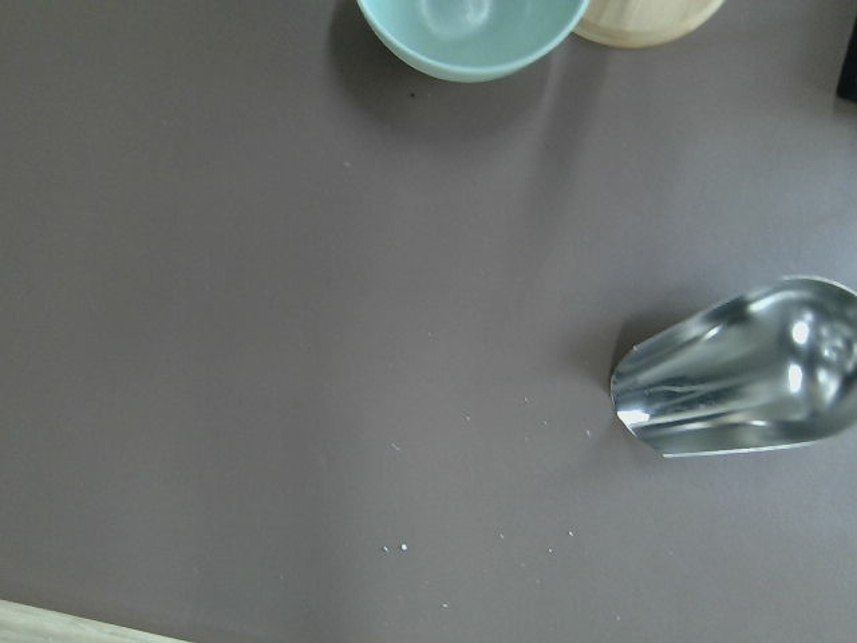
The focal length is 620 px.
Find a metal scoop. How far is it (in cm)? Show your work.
Pixel: (754, 374)
Opposite edges: (730, 300), (741, 450)
Size in the image = sqrt((741 - 730)**2 + (450 - 300)**2) = 150 px
True size ~ 8.9 cm
Depth = focal length * true size / size in the image = 620 * 8.9 / 150 = 36.8 cm
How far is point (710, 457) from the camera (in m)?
0.39
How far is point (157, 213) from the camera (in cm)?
36.2
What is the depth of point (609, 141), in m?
0.38
